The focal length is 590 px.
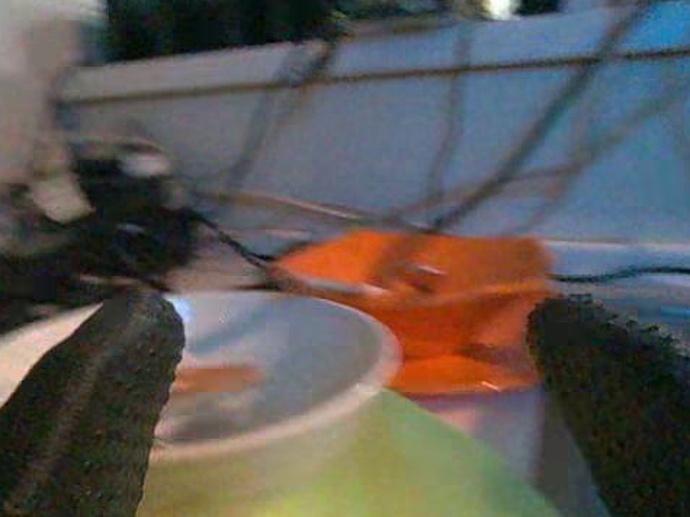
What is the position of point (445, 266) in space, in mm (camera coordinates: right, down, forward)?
(81, 7, 484)

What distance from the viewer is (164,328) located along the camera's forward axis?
95mm

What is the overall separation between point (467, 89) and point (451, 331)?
10.95 inches

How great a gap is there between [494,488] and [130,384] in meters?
0.199

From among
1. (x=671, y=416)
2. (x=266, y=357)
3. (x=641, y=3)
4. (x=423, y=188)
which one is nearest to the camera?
(x=671, y=416)

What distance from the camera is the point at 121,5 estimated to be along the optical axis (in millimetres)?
772

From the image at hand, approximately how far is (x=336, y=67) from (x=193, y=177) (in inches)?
9.20

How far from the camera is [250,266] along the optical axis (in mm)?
653

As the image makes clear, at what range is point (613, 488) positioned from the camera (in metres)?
0.079

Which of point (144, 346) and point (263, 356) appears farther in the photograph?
point (263, 356)

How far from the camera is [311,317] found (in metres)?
0.297

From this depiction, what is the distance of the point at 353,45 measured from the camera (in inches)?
23.21

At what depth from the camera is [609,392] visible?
0.267 ft

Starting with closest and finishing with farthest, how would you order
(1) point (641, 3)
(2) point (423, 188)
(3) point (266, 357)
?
(3) point (266, 357)
(1) point (641, 3)
(2) point (423, 188)

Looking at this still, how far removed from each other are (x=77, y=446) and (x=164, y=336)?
3.3cm

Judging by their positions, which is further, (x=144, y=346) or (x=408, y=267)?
(x=408, y=267)

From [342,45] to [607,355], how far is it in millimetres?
562

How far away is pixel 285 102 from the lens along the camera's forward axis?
2.111 feet

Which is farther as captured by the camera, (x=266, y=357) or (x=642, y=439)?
(x=266, y=357)

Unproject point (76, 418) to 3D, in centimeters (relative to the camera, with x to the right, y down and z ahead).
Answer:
(-3.0, 1.8, 6.3)

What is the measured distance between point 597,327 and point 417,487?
0.179 metres

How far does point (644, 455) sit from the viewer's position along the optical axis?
0.239 feet

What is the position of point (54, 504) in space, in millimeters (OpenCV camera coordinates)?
(-30, 25, 58)
